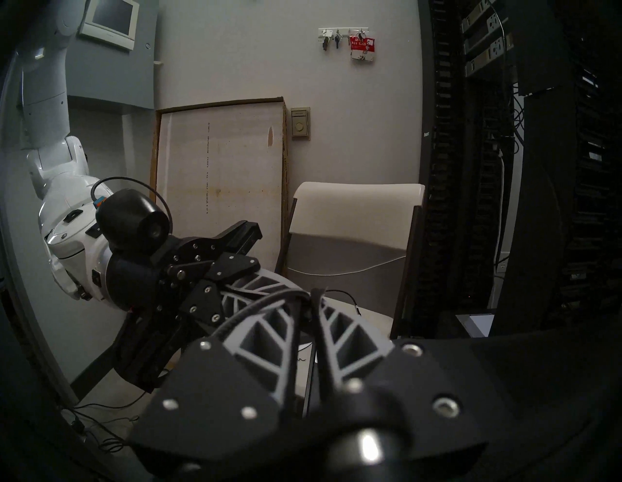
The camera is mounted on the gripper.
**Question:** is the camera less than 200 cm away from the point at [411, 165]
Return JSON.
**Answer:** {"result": true}

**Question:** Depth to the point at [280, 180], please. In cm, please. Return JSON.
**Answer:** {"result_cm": 97.5}

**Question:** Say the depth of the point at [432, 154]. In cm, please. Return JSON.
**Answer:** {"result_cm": 87.6}

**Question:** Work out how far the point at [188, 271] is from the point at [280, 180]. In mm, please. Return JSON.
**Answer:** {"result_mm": 858}

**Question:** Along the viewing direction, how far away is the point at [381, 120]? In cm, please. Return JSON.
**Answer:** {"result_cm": 98.8}

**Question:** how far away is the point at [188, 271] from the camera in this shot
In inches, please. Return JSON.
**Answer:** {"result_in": 6.1}

